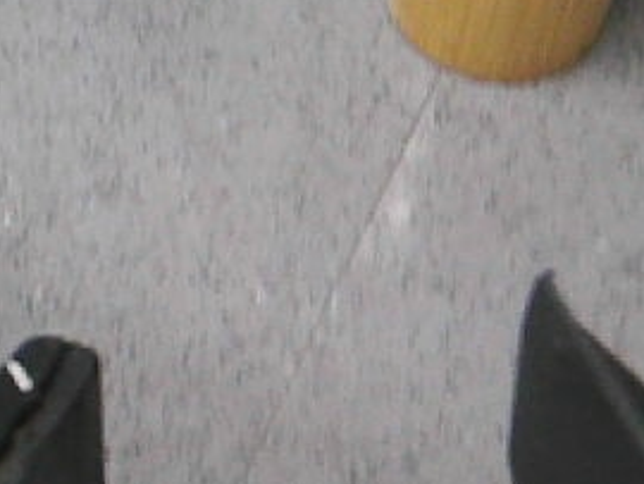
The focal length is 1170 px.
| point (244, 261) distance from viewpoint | 15 in |
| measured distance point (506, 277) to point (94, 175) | 6 in |
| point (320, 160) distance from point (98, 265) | 3 in |
